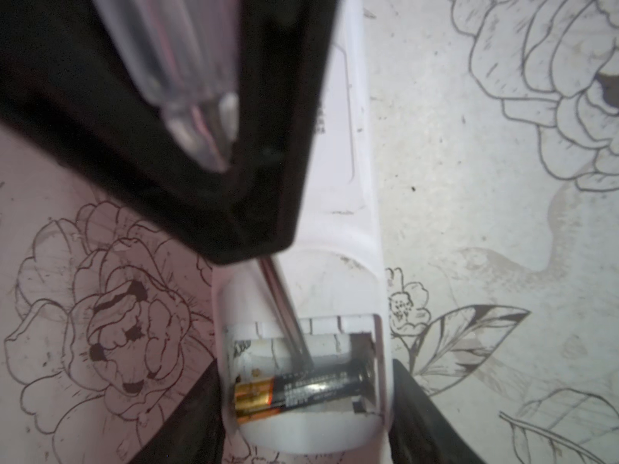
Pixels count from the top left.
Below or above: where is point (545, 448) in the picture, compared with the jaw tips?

below

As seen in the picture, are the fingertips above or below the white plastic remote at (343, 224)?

below

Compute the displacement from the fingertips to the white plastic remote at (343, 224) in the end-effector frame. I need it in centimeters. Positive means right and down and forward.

(+1.2, -5.2, +1.1)

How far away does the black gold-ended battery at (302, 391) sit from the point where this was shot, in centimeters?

8.0

